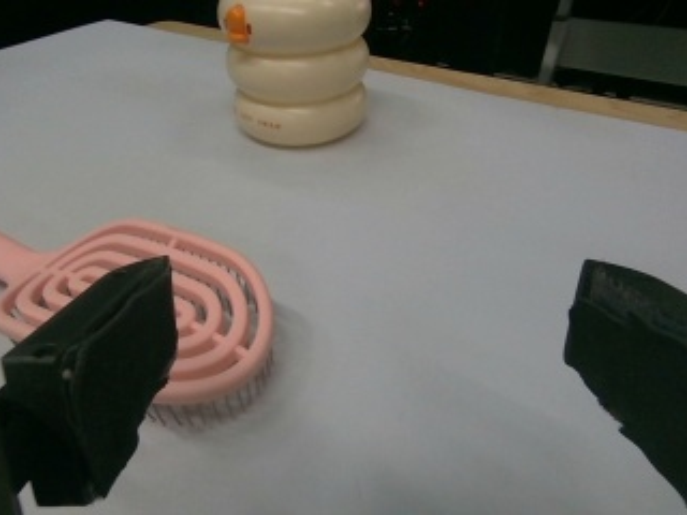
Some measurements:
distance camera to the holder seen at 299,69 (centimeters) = 30.1
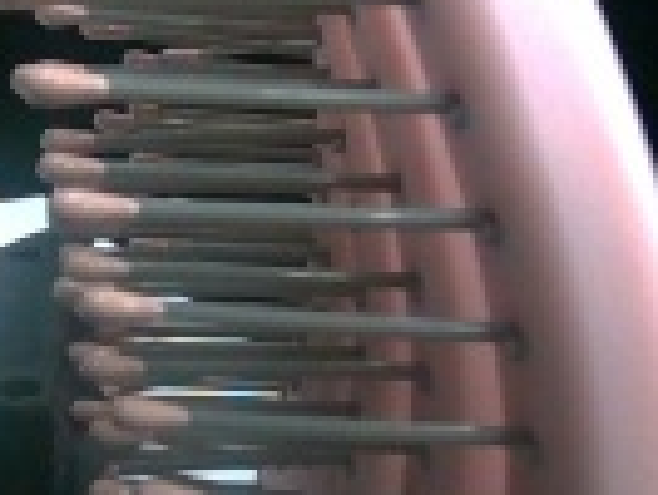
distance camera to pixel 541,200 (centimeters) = 6.0
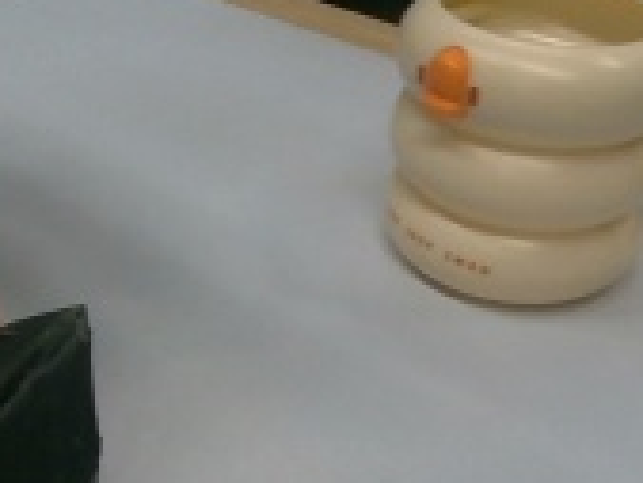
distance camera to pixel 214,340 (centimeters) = 29.1
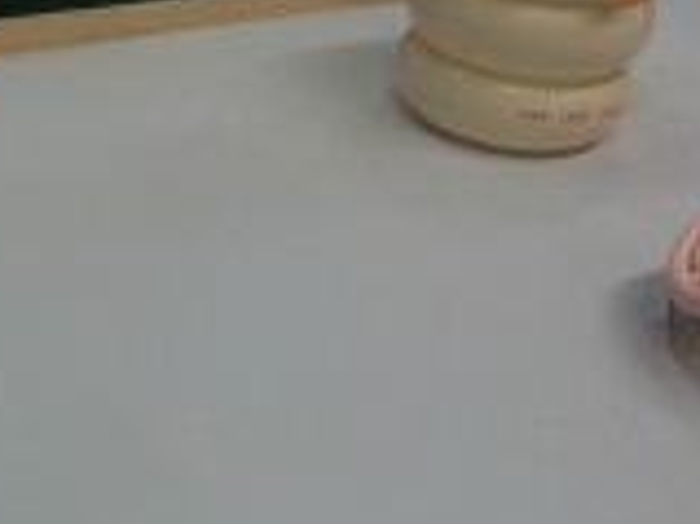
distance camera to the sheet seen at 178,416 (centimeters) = 25.7
